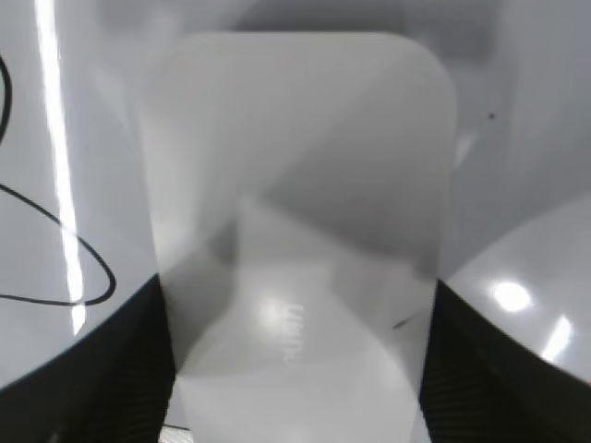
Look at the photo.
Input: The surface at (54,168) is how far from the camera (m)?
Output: About 0.124 m.
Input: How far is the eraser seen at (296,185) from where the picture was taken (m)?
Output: Looks like 0.092 m.
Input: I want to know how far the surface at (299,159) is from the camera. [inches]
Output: 3.6 in.
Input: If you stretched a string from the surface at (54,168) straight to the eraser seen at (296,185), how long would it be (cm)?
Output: approx 7.3 cm
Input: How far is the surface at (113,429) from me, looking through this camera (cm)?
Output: The camera is 7.4 cm from the surface at (113,429).
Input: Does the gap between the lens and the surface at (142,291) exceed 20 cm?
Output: no
